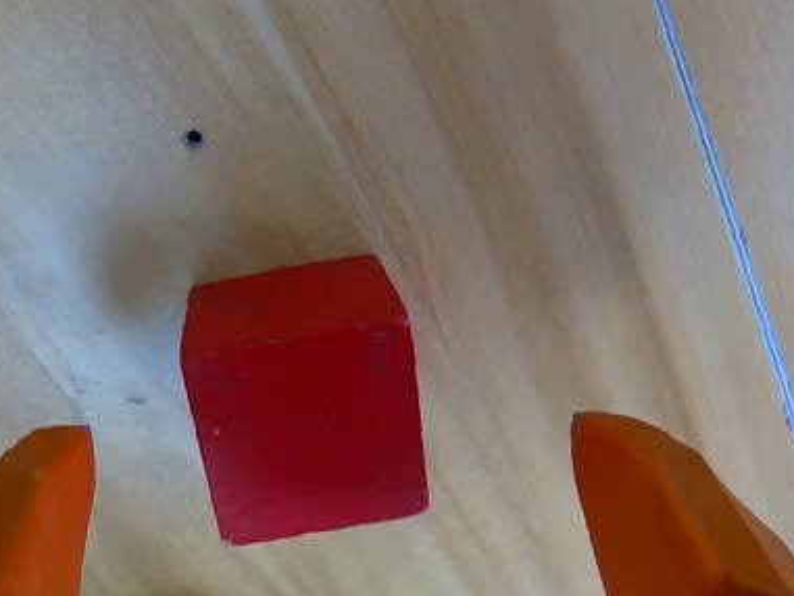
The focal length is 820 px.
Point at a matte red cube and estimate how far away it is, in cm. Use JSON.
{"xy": [296, 355], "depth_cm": 13.8}
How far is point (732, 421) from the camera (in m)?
0.196
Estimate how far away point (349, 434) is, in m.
0.145
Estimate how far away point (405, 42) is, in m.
0.155
